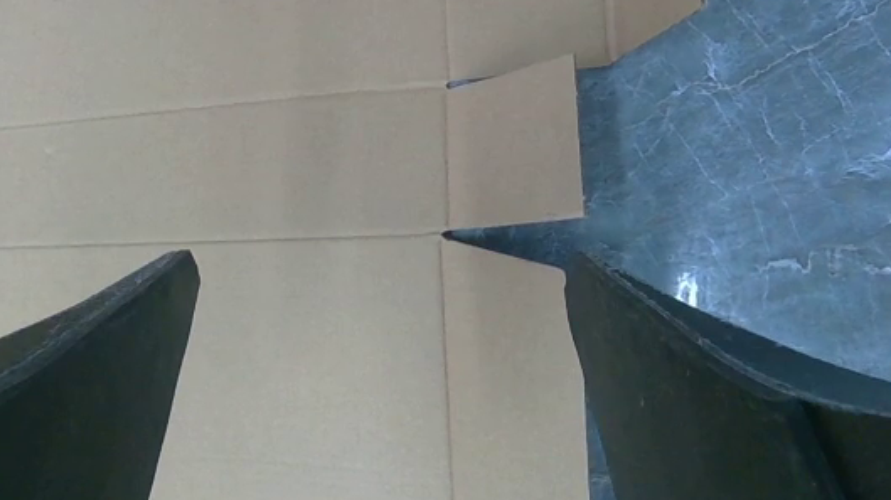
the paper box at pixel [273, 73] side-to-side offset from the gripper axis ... 46 mm left
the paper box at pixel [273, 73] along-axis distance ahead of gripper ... 137 mm
